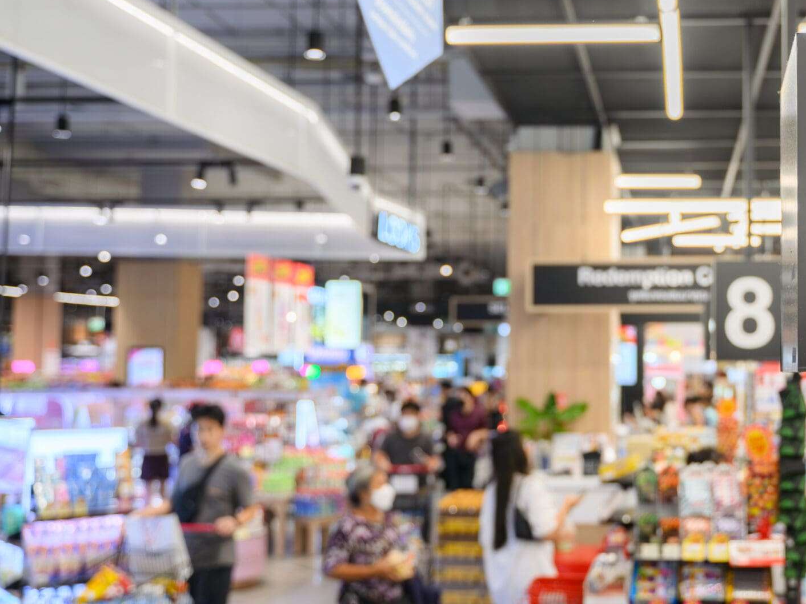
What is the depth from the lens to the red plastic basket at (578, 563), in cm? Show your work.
Edge pixels: (557, 551), (601, 551)
True span across the view ≈ 32.9 cm
Span in pixels = 601 - 557 = 44 px
Focal length ≈ 1090 px
Distance from the camera = focal length · true span / span in pixels = 1090 · 32.9 / 44 = 815.0 cm
